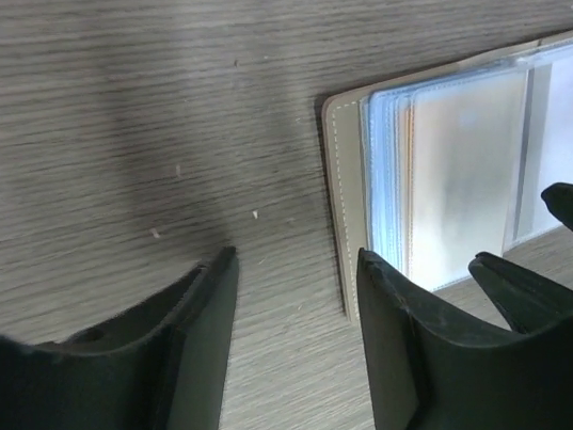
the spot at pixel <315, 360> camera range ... 194 mm
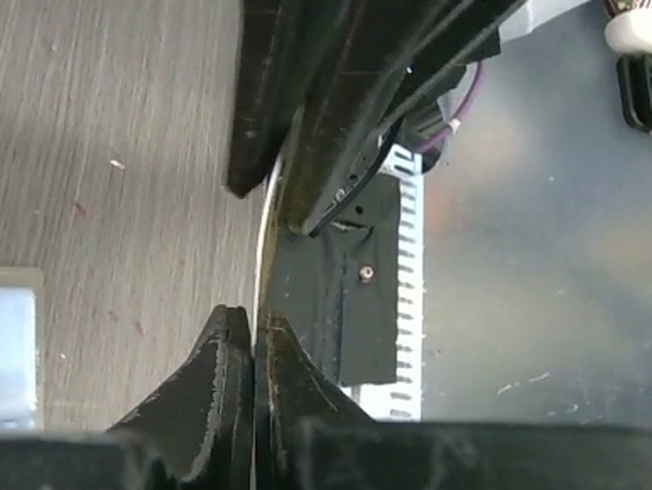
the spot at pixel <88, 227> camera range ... 349 mm
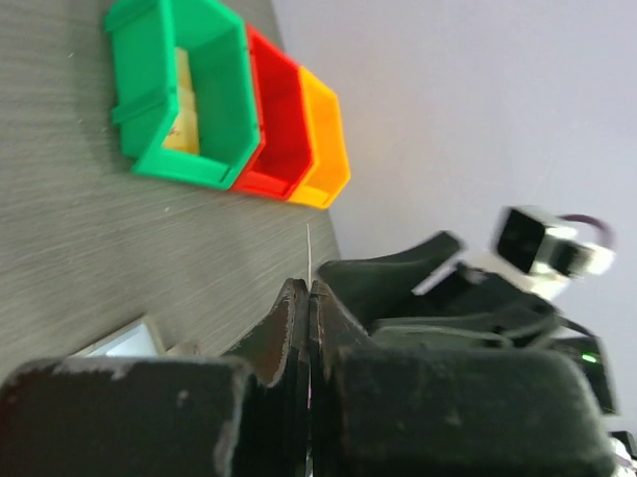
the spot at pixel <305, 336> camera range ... 92 mm
